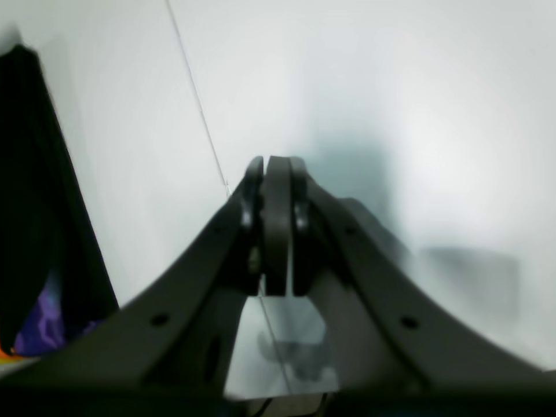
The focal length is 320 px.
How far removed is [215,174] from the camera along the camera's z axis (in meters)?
0.208

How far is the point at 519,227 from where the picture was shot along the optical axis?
15.5 cm

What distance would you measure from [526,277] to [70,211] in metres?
0.300

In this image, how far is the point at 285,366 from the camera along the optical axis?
20.4 cm

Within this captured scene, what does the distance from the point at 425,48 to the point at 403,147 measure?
5.0cm

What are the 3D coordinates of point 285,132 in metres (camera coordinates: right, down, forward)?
(0.005, -0.045, 0.187)

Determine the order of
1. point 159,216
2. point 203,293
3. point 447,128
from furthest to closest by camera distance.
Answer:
point 159,216, point 447,128, point 203,293

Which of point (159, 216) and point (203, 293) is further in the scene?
point (159, 216)

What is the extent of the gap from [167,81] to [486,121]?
0.188 m

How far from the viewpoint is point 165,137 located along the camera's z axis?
216 mm

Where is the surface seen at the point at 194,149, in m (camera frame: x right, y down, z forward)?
(-0.055, -0.039, 0.210)

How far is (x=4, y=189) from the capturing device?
26.5cm

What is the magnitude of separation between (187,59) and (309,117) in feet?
0.290

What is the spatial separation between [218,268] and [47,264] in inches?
9.76

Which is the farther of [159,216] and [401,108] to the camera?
[159,216]

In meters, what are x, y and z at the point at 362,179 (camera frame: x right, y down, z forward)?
(0.047, -0.016, 0.176)

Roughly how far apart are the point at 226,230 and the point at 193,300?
0.025 meters

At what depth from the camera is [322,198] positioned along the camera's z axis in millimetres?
96

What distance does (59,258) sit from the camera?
24.7 centimetres

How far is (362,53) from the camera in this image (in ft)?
0.554

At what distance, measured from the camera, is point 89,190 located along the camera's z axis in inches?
9.57

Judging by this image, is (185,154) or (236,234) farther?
(185,154)

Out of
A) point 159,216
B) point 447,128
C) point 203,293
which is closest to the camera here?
point 203,293
